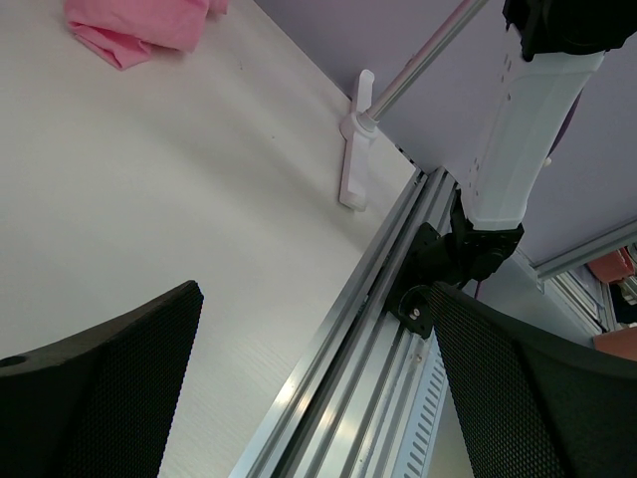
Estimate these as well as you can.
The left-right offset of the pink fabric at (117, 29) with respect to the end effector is 21 centimeters left.
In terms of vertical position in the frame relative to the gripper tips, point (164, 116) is further up.
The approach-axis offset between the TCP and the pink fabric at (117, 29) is 33 centimeters.
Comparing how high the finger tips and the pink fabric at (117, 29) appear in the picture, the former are lower.
